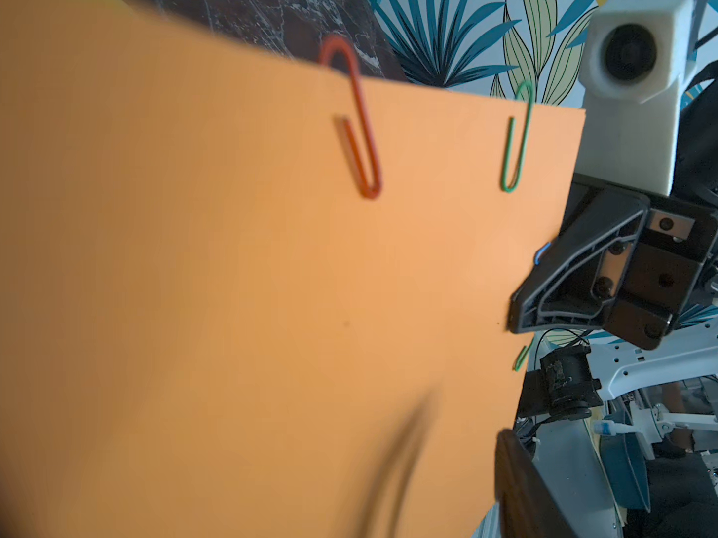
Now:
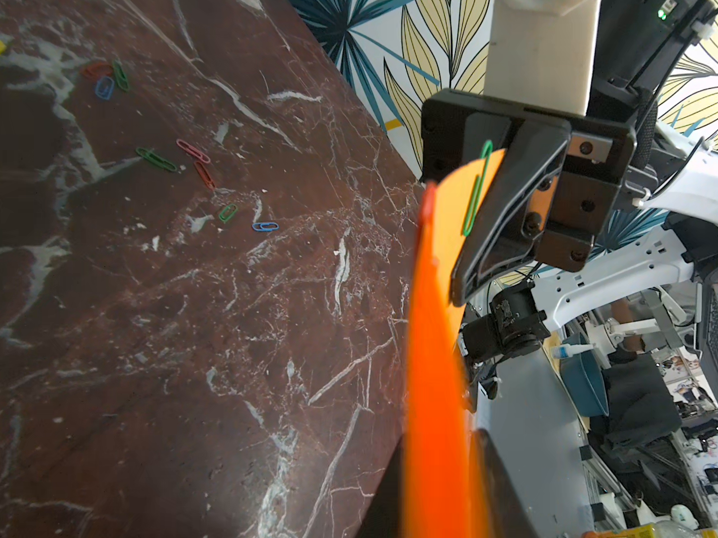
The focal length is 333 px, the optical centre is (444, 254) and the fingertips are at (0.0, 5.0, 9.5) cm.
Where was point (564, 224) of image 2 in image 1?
[638, 296]
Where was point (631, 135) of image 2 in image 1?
[715, 218]
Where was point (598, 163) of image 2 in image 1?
[679, 241]
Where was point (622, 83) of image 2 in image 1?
out of view
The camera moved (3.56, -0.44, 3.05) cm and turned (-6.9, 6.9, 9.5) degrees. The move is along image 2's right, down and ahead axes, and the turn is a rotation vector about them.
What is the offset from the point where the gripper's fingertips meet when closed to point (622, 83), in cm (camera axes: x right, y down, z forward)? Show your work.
In image 1: out of view, so can't triangulate
Depth by eye ≈ 20.1 cm
Right of the camera ≈ 10.8 cm
Down from the camera ≈ -9.7 cm
Offset = (right, down, depth) - fingertips = (10.8, -9.7, 20.1) - (0.0, 5.0, 9.5) = (10.8, -14.7, 10.6) cm
Between the fingers? no
